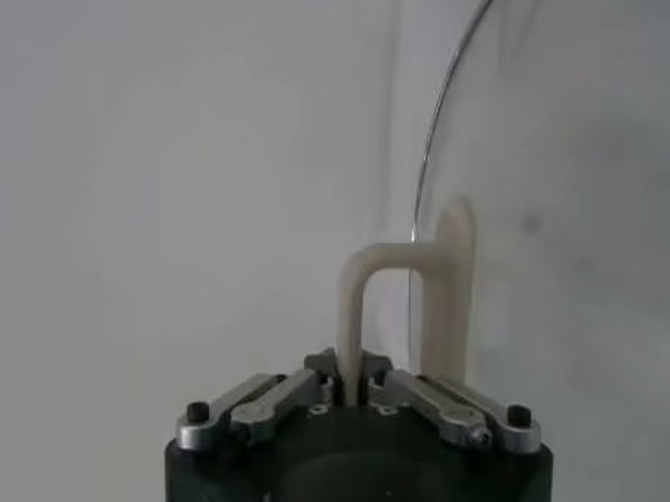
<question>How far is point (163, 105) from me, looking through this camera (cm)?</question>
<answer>It's about 45.0 cm away.</answer>
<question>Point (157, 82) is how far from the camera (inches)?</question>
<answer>17.3 in or so.</answer>
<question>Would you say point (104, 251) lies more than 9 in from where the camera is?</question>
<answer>yes</answer>
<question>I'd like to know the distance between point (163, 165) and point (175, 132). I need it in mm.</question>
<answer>approx 35 mm</answer>
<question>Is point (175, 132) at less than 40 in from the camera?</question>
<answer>yes</answer>
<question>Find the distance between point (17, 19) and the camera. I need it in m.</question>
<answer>The camera is 0.398 m from point (17, 19).</answer>
